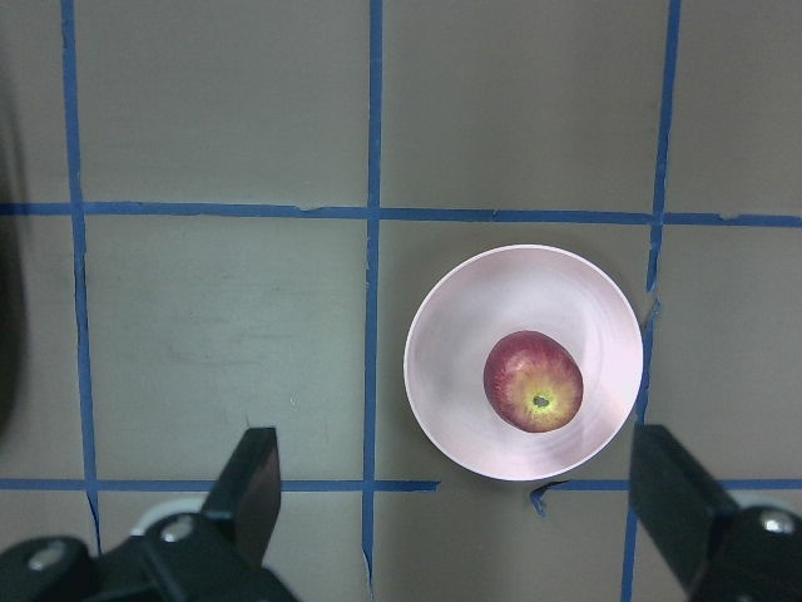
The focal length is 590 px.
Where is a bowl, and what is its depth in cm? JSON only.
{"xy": [519, 287], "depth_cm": 48.7}
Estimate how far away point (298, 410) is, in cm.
50.0
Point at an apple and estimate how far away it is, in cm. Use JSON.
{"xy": [533, 376], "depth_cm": 42.6}
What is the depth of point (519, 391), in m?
0.428
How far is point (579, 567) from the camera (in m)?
0.532
